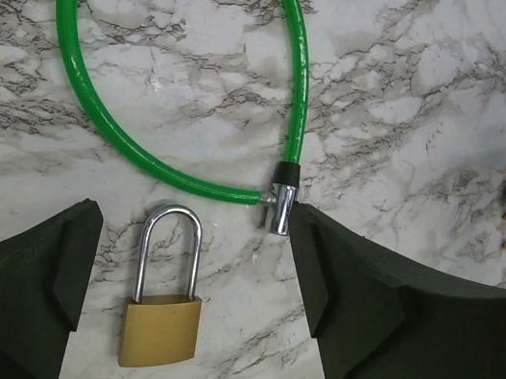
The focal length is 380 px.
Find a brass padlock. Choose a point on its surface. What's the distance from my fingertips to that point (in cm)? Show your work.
Where the fingertips would meet: pixel (193, 211), depth ≈ 14.9 cm
Brass padlock: pixel (159, 322), depth ≈ 26.4 cm
Forward = object depth − fingertip depth = 26.4 − 14.9 = 11.5 cm
Right of the fingertips ≈ -2.9 cm
Down from the fingertips ≈ 9.3 cm
Distance = √(forward² + right² + down²) = √(11.5² + (-2.9)² + 9.3²) = 15.1 cm
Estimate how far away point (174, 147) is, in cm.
27.1
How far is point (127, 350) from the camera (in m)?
0.257
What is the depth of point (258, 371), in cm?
33.0
